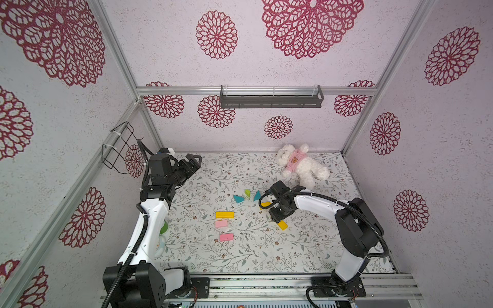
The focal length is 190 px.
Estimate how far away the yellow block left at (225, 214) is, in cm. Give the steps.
True size ≈ 10.1 cm
Opposite edges: (215, 214), (235, 214)
Size in pixels = 235 − 215 = 20 px
Depth = focal length × true size / size in pixels = 190 × 10.1 / 20 = 96.0 cm
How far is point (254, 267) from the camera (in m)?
0.808
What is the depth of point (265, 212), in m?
0.973
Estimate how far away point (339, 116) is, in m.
1.083
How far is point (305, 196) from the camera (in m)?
0.634
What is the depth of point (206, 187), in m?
1.069
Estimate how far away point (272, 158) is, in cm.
121.1
